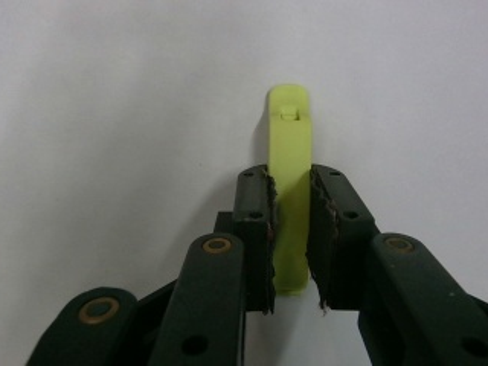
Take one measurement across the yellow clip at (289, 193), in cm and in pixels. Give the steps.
True size ≈ 6.4 cm
Endpoints: (289, 84), (289, 295)
Apparent size = 295 - 84 = 211 px
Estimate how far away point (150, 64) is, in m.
0.107
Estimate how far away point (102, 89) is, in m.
0.106
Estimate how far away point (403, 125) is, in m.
0.114
